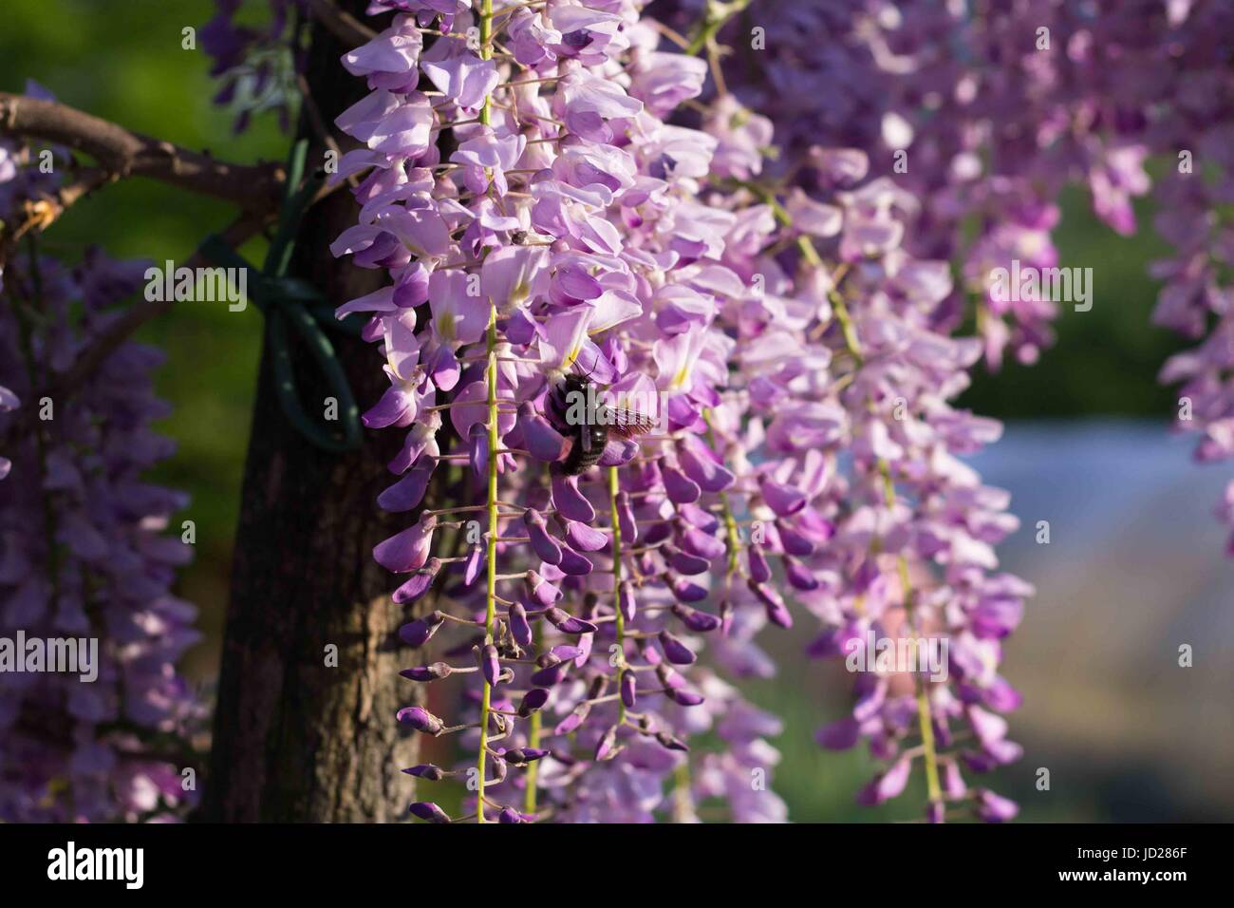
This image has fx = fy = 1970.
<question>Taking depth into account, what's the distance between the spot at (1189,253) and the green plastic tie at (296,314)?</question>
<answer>36.0 centimetres or so.</answer>
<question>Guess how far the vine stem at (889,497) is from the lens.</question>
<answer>The camera is 57.4 centimetres from the vine stem at (889,497).</answer>
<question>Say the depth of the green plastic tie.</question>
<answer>The camera is 52.2 centimetres from the green plastic tie.</answer>
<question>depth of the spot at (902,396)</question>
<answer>57.0 centimetres.</answer>
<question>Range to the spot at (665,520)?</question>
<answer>49.3 centimetres.</answer>
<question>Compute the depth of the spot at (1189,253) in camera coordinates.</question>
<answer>I'd estimate 72.4 centimetres.</answer>
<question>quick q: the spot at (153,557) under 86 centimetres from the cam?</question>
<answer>yes</answer>
